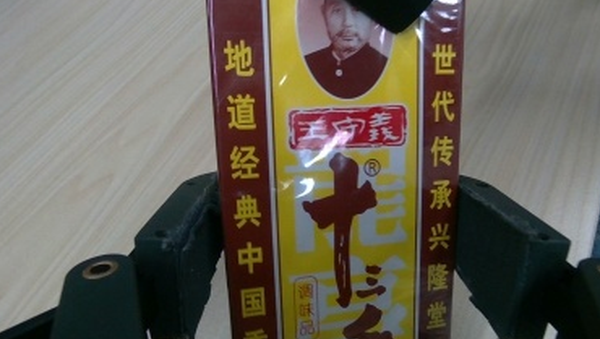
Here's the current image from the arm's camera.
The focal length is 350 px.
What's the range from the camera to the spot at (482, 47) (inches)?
8.3in
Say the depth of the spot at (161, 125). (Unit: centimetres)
23.1cm
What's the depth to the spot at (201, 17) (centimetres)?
29.1cm
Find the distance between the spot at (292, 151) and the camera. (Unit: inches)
3.1in
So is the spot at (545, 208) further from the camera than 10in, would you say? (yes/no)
No
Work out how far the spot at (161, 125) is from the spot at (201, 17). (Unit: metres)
0.114m
